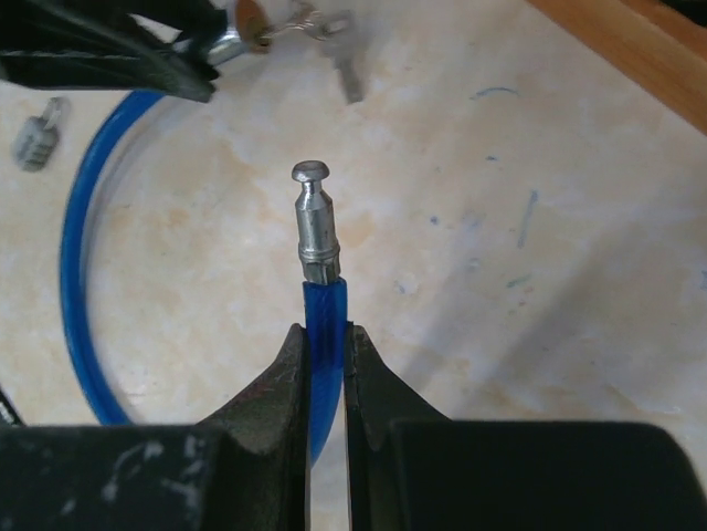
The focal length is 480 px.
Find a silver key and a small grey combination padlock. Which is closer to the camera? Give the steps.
Silver key: pixel (333, 30), depth ≈ 22.8 cm
Small grey combination padlock: pixel (37, 138), depth ≈ 30.4 cm
Compare the depths: 22.8 < 30.4
Closer: silver key
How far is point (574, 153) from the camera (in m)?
0.188
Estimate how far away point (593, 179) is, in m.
0.186
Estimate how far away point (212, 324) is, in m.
0.267
